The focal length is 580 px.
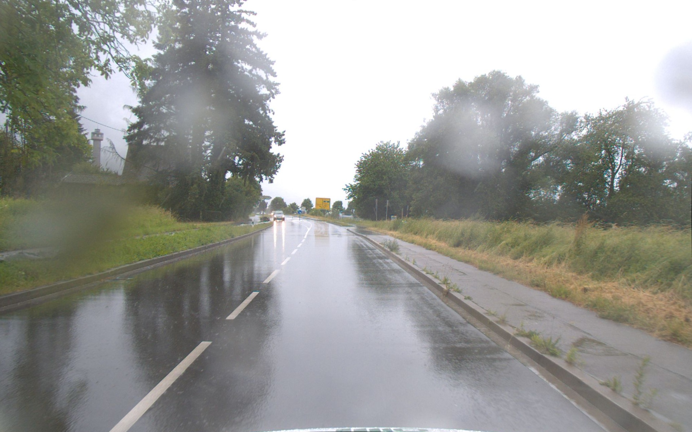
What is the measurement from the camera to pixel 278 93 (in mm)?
68923

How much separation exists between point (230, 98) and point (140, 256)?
40.9 meters

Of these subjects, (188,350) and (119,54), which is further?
(119,54)

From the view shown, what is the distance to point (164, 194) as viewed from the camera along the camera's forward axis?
214ft

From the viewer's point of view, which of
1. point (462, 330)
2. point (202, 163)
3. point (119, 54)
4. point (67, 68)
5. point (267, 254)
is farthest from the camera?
point (267, 254)

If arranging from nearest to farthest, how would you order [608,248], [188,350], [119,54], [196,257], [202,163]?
[188,350] → [119,54] → [608,248] → [196,257] → [202,163]

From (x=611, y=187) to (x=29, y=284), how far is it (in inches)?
2845

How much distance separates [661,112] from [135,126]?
56803 millimetres

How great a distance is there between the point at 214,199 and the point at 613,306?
52.5m

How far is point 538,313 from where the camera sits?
8.95 m

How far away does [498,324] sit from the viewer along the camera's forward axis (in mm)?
7909

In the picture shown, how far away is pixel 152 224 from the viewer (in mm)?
31890

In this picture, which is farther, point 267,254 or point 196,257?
point 267,254

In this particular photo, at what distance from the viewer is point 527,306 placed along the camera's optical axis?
9453mm

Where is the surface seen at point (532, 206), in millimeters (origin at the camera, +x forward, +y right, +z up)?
(72879, 22610, 704)

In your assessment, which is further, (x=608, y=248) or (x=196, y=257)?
(x=196, y=257)

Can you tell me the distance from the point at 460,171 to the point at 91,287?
196 feet

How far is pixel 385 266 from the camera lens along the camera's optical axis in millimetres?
23100

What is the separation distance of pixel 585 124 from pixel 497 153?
11699mm

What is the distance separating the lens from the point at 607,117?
69300 mm

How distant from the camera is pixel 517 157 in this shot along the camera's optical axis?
235ft

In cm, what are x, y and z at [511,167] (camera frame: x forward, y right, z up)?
(6914, 1895, 515)

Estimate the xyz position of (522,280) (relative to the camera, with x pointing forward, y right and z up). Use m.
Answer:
(12.98, 3.80, -1.45)
